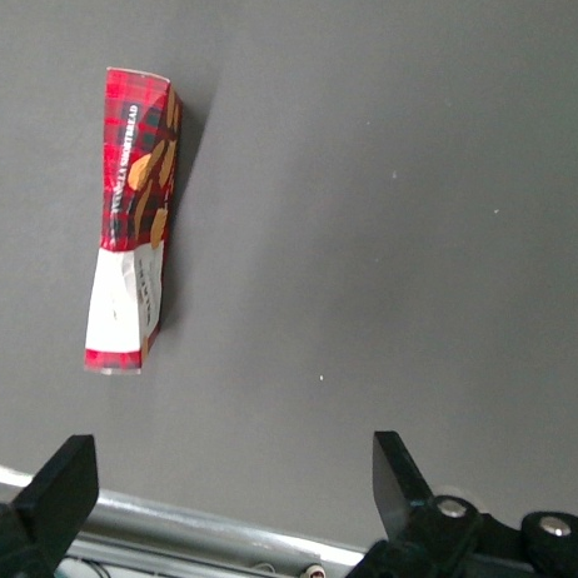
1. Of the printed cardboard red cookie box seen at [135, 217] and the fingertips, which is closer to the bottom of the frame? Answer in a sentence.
The fingertips are closer to the bottom edge than the printed cardboard red cookie box seen at [135, 217].
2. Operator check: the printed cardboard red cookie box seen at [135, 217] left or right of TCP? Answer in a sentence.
For the printed cardboard red cookie box, it's left.
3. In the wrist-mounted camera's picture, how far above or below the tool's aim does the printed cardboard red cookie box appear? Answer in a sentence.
You need 2.7 inches up.
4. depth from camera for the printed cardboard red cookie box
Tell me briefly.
13.6 inches from the camera.
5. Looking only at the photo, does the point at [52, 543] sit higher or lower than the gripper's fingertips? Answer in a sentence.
In the photo, the point at [52, 543] appears lower than the gripper's fingertips.
